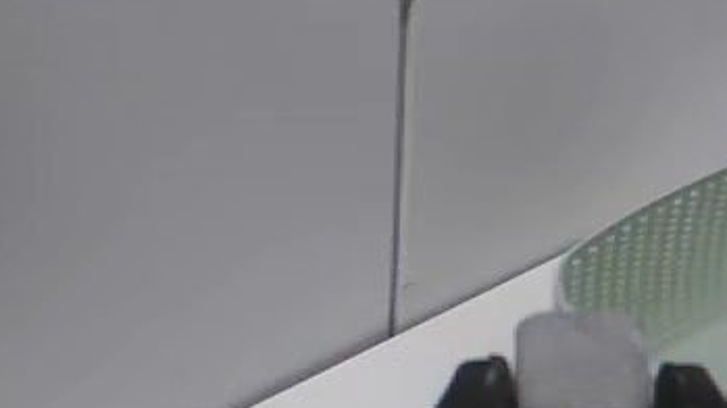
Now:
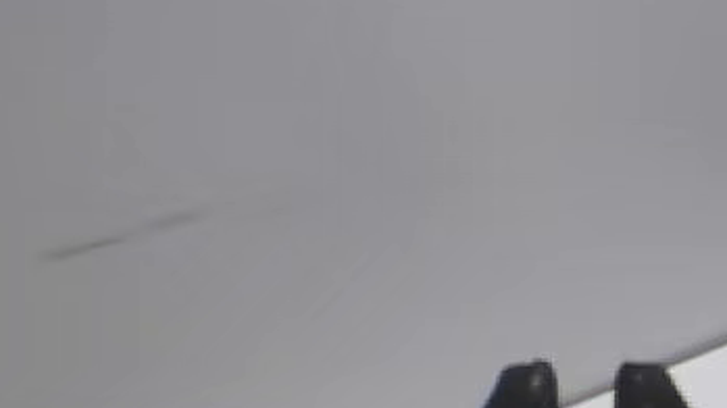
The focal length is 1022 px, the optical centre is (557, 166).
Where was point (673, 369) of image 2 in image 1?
[299, 386]
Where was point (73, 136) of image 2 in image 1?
out of view
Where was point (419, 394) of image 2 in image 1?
out of view
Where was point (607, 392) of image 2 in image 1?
out of view
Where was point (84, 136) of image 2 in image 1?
out of view
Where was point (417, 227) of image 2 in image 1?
out of view
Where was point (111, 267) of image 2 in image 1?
out of view
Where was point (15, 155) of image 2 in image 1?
out of view
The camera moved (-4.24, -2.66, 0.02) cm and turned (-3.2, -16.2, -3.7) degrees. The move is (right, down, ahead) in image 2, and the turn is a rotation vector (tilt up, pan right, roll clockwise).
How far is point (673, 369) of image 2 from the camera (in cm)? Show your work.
Same point in image 1: (299, 386)
Lens distortion: small
With the camera's turn undone = (299, 386) rotated by (3.2, 16.2, 3.7) degrees = (583, 314)
Parallax in x = 583 - 673 = -90 px
Pixels from centre = 583 - 557 = 26 px
Depth = (focal length * move right - pixels from centre * move ahead) / parallax = (1022 * (-4.24) - 26 * 0.02) / (-90) = (-4333.28 - 0.52) / (-90) = -4333.8 / (-90) = 48.2 cm
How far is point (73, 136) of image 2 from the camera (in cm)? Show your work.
Same point in image 1: out of view, so can't triangulate
Estimated depth ≈ 27.4 cm
